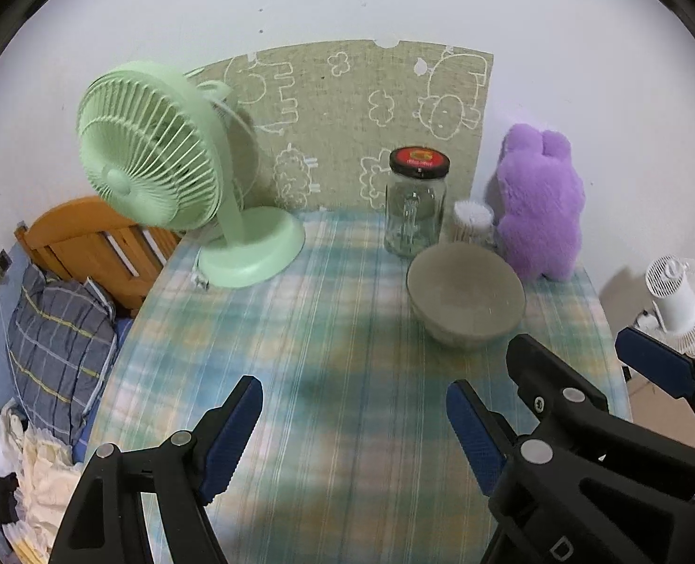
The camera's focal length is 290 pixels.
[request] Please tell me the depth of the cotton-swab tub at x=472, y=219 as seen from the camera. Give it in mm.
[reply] It's about 333mm away.
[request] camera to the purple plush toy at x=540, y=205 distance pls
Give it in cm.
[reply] Maybe 29.6cm.
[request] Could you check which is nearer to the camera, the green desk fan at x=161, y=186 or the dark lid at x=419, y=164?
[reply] Going with the green desk fan.
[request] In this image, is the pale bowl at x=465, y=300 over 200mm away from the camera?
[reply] yes
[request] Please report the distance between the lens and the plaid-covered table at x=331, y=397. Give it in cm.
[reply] The camera is 26.8cm from the plaid-covered table at x=331, y=397.
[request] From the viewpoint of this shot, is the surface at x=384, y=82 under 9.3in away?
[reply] no
